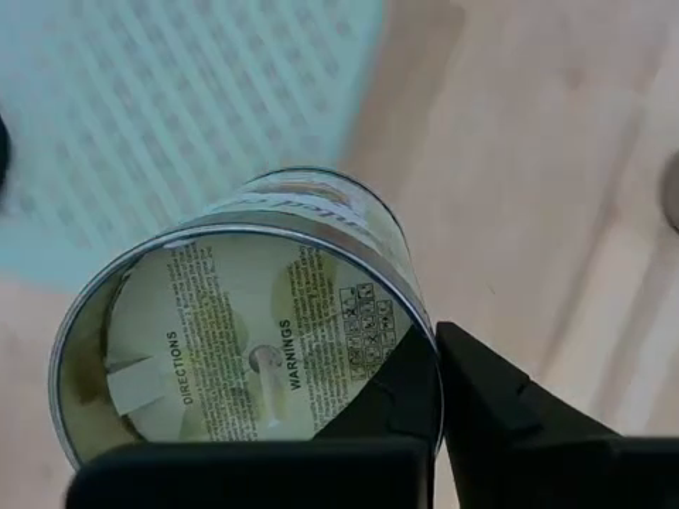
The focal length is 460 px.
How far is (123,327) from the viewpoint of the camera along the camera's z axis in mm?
114

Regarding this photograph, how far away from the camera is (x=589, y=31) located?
0.314 meters

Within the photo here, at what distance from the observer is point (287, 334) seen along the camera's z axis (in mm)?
113

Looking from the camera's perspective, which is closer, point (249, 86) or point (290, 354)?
point (290, 354)

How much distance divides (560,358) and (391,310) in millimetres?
269

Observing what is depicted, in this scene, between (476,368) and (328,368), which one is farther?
(328,368)

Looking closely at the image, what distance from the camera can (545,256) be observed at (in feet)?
1.051

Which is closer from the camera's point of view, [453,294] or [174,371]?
[174,371]

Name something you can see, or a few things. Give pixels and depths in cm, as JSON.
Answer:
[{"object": "round greenish-gold metal candle tin", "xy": [234, 340], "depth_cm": 11.4}]

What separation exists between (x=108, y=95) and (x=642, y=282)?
0.350 metres

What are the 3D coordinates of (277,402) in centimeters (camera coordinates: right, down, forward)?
(-1.5, 3.7, 11.7)

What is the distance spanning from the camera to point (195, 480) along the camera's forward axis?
3.7 centimetres

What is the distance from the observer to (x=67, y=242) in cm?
19.9

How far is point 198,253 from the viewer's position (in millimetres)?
111

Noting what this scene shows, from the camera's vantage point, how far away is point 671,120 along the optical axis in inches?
12.28

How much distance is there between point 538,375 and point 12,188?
32.8 cm

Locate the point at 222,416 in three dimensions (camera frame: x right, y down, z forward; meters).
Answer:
(-0.029, 0.041, 0.118)

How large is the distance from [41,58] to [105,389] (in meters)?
0.148
